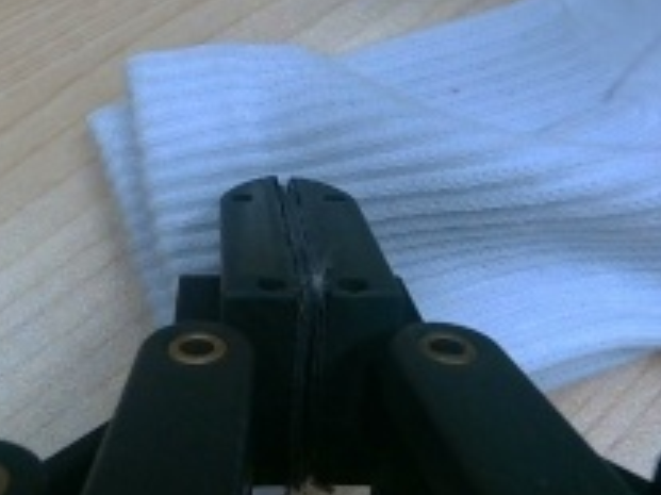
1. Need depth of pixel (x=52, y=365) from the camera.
The camera is 10.9 cm from pixel (x=52, y=365).
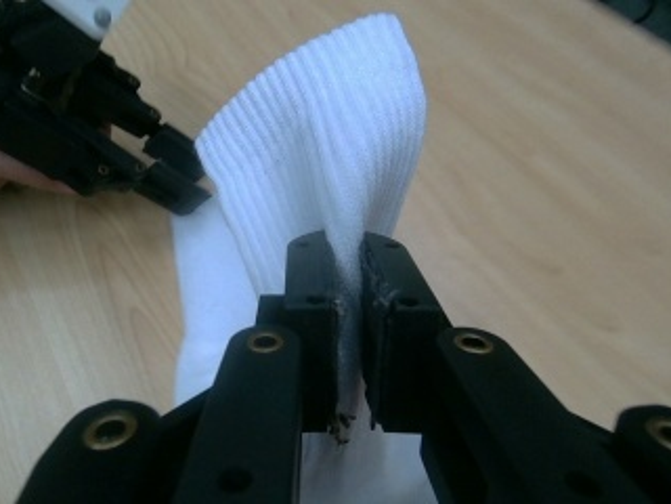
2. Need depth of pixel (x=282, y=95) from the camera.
The camera is 10.9 cm from pixel (x=282, y=95).
